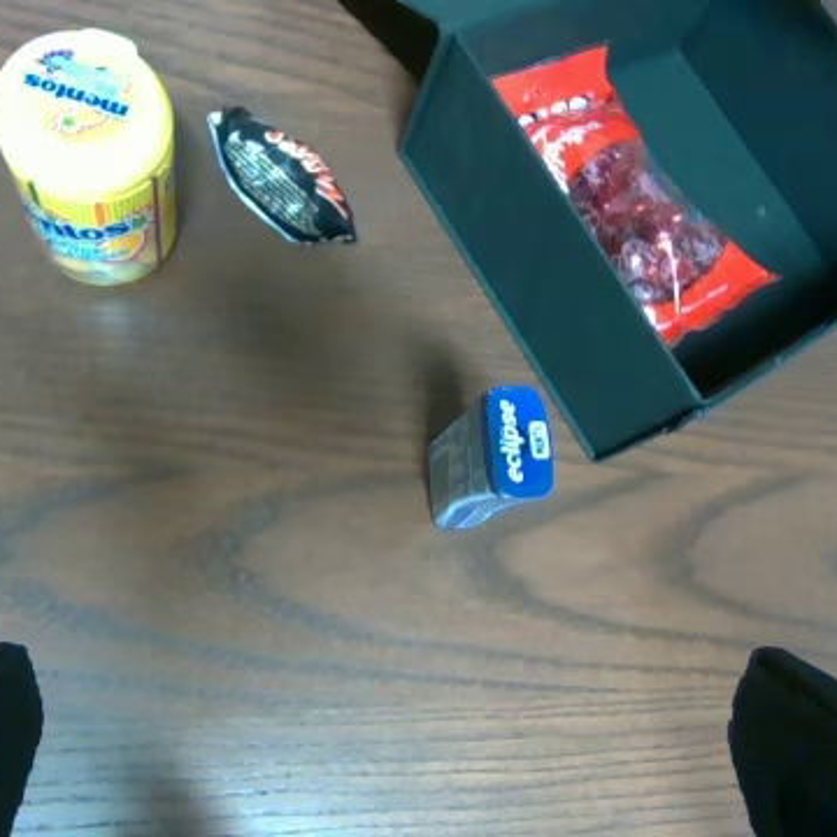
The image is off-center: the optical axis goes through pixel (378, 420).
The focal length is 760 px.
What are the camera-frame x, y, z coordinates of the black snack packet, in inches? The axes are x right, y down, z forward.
(-1.8, -4.3, 13.2)
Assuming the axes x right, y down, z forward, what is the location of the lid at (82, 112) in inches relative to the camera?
(-3.7, -3.8, 9.4)
